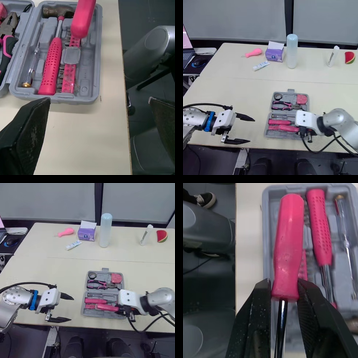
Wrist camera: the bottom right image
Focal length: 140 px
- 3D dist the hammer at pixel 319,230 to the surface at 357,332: 0.118 metres
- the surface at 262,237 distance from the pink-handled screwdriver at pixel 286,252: 0.085 metres
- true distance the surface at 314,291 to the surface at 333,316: 0.017 metres
